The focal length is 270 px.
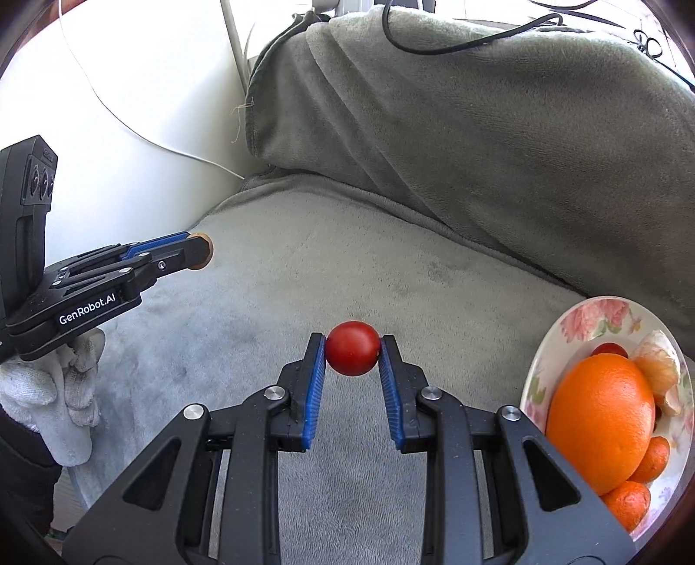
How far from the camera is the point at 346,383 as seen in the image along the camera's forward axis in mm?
155

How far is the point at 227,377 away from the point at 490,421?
167 mm

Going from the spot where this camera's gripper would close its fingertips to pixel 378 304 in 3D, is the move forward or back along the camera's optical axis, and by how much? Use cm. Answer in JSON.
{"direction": "forward", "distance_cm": 6.1}

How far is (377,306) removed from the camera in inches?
7.46

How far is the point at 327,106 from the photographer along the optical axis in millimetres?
223

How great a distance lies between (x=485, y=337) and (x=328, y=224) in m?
0.177

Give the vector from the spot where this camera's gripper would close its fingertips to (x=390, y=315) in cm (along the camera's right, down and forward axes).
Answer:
(2.8, -0.8, 5.4)

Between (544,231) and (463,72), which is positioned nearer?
(463,72)

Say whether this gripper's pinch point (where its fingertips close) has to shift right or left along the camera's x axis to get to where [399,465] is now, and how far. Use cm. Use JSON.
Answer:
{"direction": "right", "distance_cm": 2.6}

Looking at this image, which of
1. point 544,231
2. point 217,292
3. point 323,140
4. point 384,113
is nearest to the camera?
point 544,231

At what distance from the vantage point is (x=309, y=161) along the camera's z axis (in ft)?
0.924

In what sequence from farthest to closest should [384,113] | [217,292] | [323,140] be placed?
[323,140], [217,292], [384,113]

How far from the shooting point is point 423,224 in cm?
24.5

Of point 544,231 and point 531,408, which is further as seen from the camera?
point 544,231

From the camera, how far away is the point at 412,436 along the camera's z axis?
62 millimetres

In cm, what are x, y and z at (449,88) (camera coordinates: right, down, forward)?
(6.2, -11.4, 12.6)

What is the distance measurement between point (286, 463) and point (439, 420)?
0.359 ft

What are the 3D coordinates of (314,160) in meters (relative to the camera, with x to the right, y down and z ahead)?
(-0.039, -0.127, 0.278)

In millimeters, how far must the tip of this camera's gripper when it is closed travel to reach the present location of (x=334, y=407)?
47

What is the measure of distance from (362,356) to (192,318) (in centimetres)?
17.6

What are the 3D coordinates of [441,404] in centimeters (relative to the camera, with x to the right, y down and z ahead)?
(2.7, 3.9, 7.0)

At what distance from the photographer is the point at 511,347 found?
0.488ft

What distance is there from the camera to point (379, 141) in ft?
0.676

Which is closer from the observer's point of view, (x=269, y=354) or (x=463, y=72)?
(x=463, y=72)

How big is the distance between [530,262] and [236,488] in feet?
0.794

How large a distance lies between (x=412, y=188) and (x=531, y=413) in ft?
0.640

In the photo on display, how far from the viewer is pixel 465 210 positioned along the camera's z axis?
0.207 m
